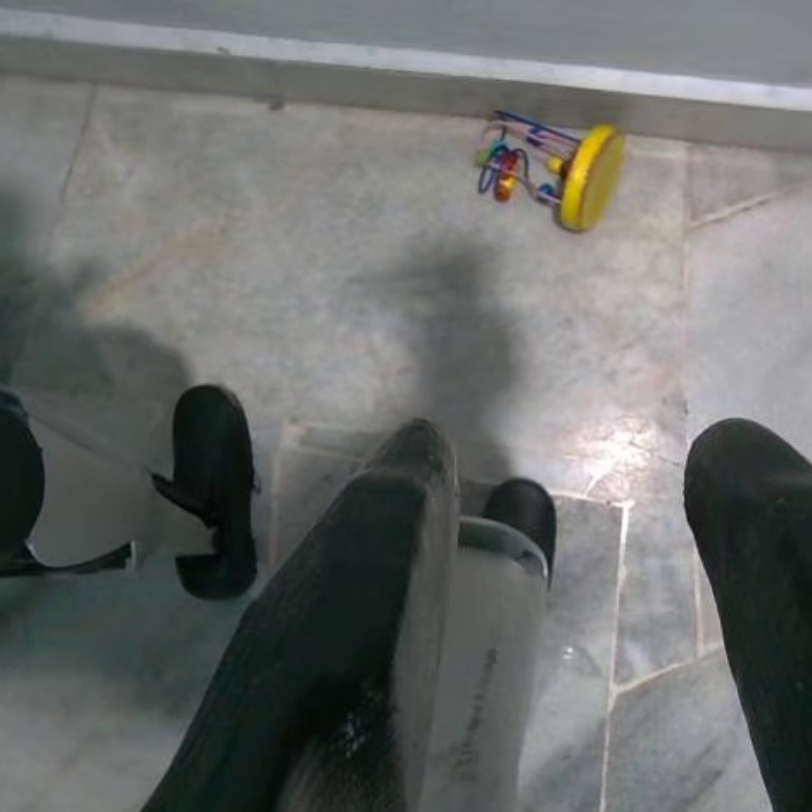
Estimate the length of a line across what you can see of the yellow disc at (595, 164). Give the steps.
Physical span ≈ 8.5 cm
Endpoints: (576, 229), (607, 126)
Apparent span = √((607 − 576)² + (229 − 126)²) = 108 px
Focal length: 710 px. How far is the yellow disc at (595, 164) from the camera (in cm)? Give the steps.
Depth = focal length × physical span / apparent span = 710 × 8.5 / 108 = 55.9 cm
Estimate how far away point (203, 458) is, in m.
0.628
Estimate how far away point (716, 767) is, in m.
0.643
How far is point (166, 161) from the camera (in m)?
0.677
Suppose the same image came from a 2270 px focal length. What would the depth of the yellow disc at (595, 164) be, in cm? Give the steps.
Depth = focal length × physical span / apparent span = 2270 × 8.5 / 108 = 178.7 cm
